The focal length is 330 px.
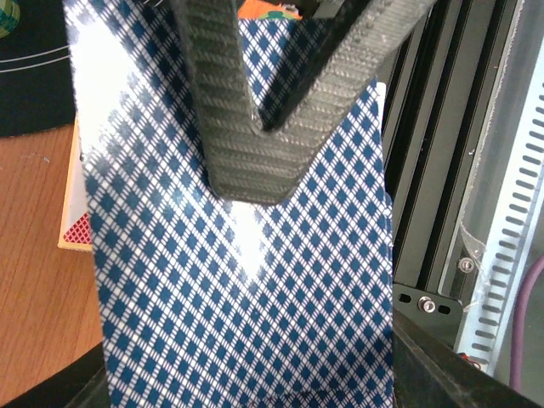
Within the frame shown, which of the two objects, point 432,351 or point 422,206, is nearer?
point 432,351

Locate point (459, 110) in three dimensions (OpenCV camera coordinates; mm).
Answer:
(160, -79, 276)

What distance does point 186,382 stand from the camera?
0.213ft

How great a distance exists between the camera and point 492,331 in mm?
278

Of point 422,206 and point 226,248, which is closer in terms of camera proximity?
point 226,248

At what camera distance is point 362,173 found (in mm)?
74

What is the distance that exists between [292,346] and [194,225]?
33mm

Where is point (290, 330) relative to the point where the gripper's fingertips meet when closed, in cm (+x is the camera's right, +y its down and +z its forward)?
(0.4, -0.8, -2.5)

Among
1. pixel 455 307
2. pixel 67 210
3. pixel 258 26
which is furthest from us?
pixel 455 307

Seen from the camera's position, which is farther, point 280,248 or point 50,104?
point 50,104

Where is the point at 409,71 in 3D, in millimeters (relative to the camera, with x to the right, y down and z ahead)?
(117, -112, 276)

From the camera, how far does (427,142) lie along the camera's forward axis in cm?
27.3

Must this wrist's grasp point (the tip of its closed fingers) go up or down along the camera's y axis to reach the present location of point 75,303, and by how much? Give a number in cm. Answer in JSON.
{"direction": "down", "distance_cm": 3.5}

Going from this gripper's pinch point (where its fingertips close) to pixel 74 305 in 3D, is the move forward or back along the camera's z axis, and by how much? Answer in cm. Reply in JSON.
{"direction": "forward", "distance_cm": 13.9}

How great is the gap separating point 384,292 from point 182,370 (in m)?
0.05

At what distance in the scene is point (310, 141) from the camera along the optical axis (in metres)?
0.06

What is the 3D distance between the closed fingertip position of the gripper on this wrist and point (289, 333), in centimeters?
2.6

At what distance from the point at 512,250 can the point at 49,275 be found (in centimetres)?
36.6

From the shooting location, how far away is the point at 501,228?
27.8cm

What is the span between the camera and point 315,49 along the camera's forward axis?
0.221ft

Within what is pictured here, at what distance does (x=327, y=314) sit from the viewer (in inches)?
2.81

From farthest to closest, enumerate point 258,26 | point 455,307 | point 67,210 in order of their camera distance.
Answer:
point 455,307 → point 67,210 → point 258,26

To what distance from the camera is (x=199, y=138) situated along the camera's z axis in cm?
6.2

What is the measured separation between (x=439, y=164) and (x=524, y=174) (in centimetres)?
7.8

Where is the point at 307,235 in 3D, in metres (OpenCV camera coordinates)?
(0.008, 0.006, 0.071)

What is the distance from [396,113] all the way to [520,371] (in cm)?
23.0

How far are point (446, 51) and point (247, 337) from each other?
0.30 meters
